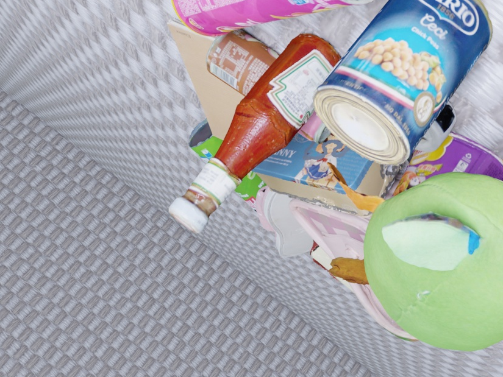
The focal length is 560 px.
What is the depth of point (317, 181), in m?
0.605
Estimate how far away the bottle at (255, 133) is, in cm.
50.0
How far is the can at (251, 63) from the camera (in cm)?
58.5
